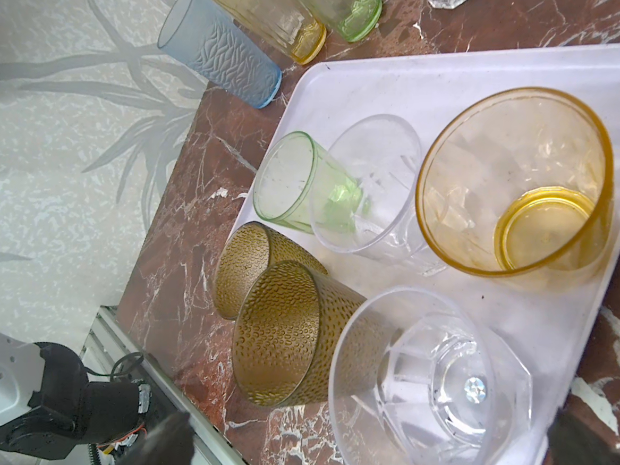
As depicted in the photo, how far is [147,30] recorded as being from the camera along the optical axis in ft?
2.47

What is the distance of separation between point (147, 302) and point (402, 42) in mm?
514

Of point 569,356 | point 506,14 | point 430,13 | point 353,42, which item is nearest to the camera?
point 569,356

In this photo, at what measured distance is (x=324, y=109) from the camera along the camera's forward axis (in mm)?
424

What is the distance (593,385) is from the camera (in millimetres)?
170

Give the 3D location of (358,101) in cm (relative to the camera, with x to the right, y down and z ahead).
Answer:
(5.5, -13.3, 38.3)

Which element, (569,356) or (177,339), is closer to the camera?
(569,356)

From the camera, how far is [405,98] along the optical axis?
1.092 ft

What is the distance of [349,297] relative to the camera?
0.22 meters

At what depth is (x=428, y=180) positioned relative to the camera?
0.18m

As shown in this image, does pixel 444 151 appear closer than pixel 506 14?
Yes

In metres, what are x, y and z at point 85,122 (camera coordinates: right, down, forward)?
(-0.393, -0.186, 0.717)

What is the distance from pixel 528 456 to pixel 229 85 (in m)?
0.50

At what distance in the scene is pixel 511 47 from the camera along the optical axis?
0.27 meters

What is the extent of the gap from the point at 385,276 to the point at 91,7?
72.5 centimetres

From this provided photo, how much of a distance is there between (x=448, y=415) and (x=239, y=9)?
0.44 meters

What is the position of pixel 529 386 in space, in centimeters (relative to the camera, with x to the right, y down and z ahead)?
(12.5, 8.2, 18.8)

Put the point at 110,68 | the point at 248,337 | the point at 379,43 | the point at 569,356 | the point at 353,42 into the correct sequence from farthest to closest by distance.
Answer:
the point at 110,68 > the point at 353,42 > the point at 379,43 > the point at 248,337 > the point at 569,356

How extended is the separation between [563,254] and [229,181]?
1.577 feet

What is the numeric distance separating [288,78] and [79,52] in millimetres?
418

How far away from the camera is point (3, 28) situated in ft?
2.10

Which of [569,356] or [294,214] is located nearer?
[569,356]

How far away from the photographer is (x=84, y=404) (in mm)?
442
